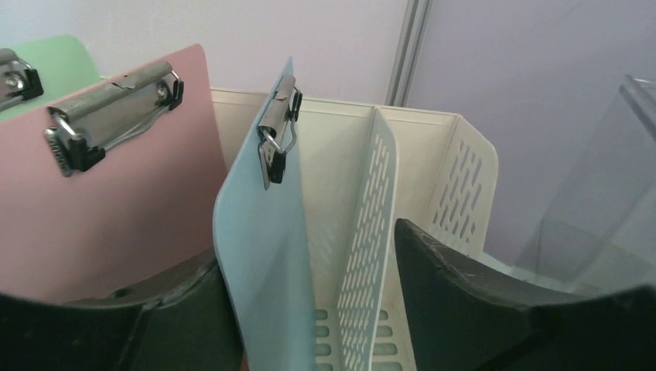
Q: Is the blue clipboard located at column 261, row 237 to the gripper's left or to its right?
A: Left
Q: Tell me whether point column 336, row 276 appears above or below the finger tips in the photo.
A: Below
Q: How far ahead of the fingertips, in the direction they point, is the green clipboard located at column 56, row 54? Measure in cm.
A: Around 13.1 cm
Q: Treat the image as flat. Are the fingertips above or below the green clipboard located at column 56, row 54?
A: Below
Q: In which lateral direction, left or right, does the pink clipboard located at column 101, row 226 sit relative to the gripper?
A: Left
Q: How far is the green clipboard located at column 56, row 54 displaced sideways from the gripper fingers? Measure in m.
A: Left 0.184 m
